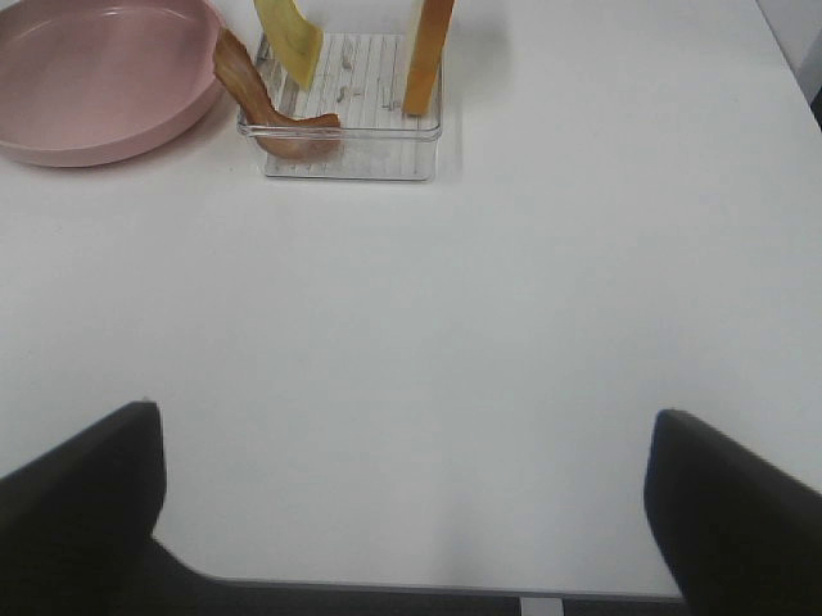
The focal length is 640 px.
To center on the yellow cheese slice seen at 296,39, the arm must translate left.
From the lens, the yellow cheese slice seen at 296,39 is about 19.6in away.
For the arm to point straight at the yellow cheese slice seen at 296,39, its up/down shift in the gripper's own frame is 2.9in up.
